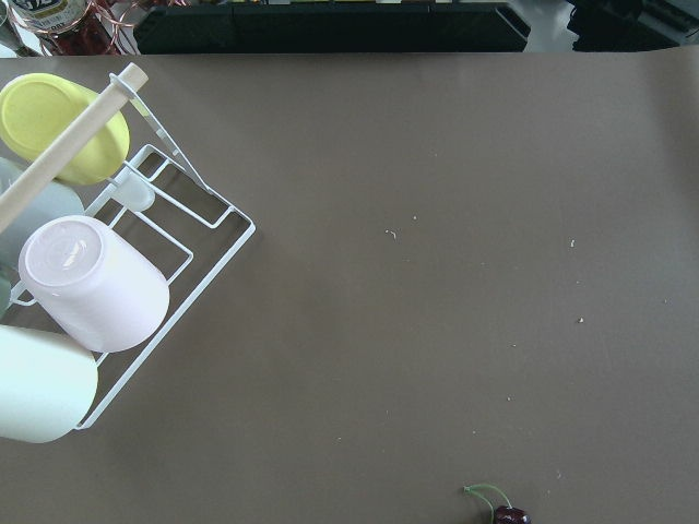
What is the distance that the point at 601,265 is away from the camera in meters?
0.464

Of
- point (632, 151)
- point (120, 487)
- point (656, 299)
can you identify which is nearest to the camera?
point (120, 487)

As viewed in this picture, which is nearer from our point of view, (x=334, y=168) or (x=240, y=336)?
(x=240, y=336)

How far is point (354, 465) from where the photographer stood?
0.421m

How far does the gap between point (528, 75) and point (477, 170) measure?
0.118 meters

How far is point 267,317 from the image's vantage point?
450 mm

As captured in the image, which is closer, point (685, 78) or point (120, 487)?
point (120, 487)

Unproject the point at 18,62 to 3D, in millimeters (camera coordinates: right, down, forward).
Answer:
(-335, -204, 509)

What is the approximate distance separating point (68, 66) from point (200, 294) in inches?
10.88

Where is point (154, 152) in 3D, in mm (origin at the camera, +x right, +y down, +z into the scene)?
(-185, -107, 481)

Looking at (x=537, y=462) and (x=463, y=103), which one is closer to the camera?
(x=537, y=462)

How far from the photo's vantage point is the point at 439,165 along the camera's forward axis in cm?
48.6

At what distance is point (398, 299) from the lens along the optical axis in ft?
1.492

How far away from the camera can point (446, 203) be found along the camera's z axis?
47.7cm

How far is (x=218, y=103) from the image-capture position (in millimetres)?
500

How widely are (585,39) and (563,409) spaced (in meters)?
0.430

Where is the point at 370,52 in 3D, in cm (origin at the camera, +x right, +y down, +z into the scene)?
(2.1, -21.6, 51.6)

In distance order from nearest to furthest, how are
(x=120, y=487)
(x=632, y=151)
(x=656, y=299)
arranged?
(x=120, y=487)
(x=656, y=299)
(x=632, y=151)

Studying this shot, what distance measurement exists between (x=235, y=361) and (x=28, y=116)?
0.239m

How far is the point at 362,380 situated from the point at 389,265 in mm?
105

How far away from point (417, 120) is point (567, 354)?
10.13 inches

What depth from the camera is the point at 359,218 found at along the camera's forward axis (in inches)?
18.59

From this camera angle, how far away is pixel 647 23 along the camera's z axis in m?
0.516
